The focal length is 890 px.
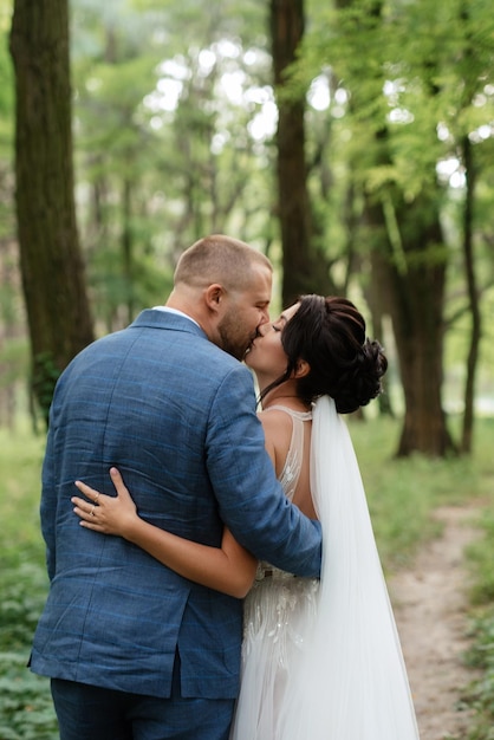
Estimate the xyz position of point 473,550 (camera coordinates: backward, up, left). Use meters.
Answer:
(-8.95, -1.81, -2.28)

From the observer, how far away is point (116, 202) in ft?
80.5

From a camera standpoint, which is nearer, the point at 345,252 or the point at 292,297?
the point at 292,297

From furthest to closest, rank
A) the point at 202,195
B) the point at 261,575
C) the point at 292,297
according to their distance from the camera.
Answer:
1. the point at 202,195
2. the point at 292,297
3. the point at 261,575

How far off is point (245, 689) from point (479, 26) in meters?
4.42

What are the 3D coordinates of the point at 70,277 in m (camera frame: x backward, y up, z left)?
(-7.25, 0.76, 1.44)

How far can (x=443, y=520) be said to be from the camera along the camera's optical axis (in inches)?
439

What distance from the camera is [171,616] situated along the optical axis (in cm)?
239

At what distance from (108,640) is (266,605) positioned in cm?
69

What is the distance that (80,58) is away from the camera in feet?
66.4

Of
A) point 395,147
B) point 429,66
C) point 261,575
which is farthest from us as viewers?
point 395,147

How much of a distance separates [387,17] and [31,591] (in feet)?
18.0

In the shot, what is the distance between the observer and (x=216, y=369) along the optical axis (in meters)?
2.44

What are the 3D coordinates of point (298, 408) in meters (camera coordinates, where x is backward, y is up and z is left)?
(-2.98, -0.13, -0.17)

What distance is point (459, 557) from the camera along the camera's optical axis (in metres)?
9.48

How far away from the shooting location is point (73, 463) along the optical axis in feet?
8.27

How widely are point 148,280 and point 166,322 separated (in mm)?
17979

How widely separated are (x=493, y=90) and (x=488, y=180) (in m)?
7.38

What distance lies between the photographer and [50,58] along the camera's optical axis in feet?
23.4

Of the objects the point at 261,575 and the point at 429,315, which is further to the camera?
the point at 429,315

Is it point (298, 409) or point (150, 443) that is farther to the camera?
point (298, 409)

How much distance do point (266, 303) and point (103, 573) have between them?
3.20ft

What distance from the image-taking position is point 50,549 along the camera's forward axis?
2756 mm
